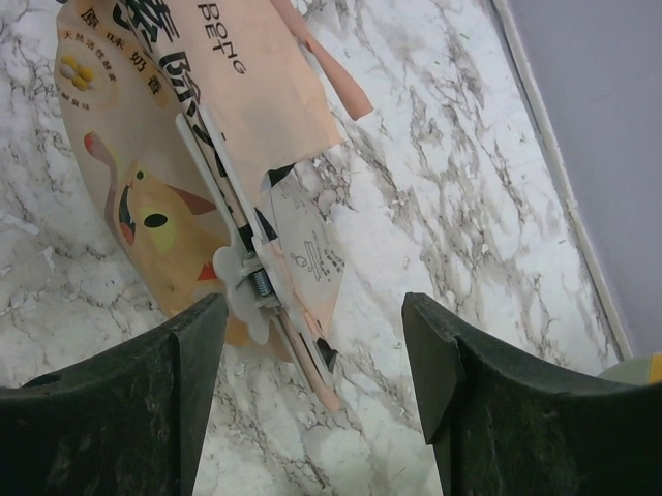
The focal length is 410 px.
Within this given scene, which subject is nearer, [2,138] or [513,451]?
[513,451]

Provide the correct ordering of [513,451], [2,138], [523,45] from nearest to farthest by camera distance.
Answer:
[513,451]
[2,138]
[523,45]

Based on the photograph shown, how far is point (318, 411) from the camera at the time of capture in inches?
13.16

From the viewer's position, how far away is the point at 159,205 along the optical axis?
205 mm

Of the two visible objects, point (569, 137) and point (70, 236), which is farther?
point (569, 137)

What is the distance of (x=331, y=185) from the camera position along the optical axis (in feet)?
1.236

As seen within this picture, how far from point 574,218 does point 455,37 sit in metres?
0.268

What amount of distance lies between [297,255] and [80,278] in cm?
16.7

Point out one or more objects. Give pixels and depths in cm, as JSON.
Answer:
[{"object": "white clip", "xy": [243, 282], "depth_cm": 16.8}]

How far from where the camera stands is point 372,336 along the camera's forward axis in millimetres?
366

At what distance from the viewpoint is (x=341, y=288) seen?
362 mm

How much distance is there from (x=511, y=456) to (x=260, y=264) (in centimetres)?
12.3

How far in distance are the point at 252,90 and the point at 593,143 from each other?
0.467 meters

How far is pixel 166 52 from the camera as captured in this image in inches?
5.90

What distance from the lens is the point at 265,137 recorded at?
0.194 meters

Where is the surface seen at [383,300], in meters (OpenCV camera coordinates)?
(0.046, 0.046, 0.377)

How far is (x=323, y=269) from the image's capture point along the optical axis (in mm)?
247

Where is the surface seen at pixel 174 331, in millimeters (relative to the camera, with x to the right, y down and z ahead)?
(-40, 21, 103)
